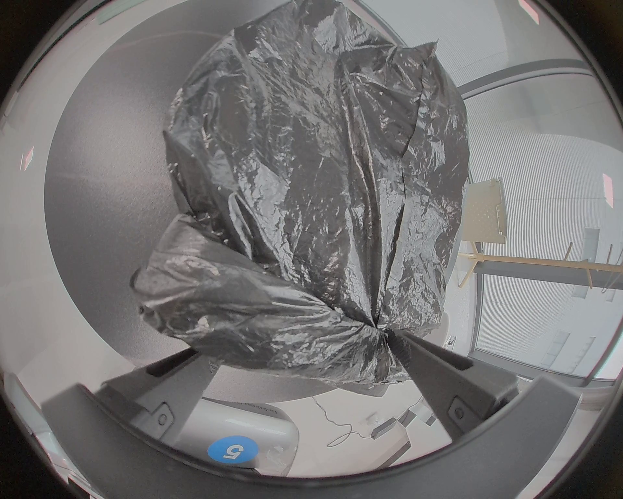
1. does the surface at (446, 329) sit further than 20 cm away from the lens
yes
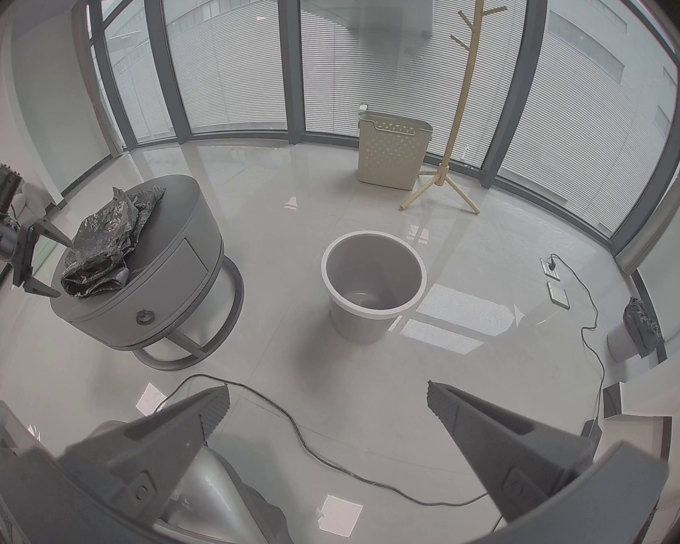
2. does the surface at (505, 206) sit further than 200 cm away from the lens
no
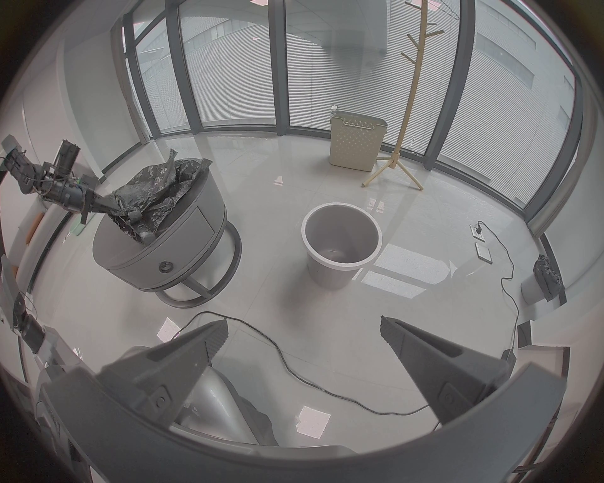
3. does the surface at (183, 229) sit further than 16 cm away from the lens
yes
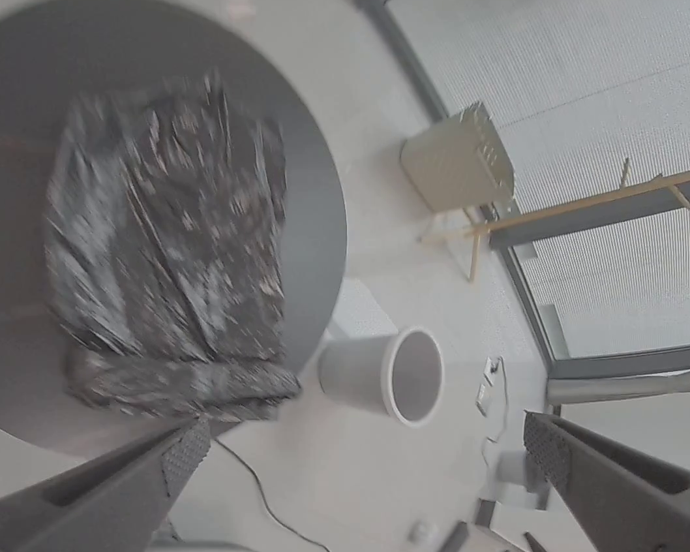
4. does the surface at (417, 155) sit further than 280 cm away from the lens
no
